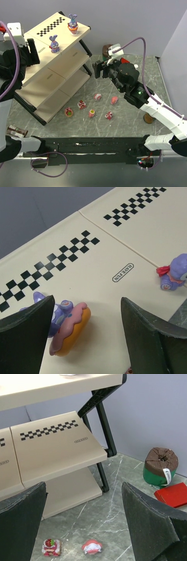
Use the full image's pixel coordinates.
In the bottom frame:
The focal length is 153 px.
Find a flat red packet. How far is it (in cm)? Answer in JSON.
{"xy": [175, 494], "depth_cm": 57.1}
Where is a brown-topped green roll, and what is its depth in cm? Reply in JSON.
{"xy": [161, 467], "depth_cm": 54.6}
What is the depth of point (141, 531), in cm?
9.2
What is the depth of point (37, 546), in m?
0.48
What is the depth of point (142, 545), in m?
0.09
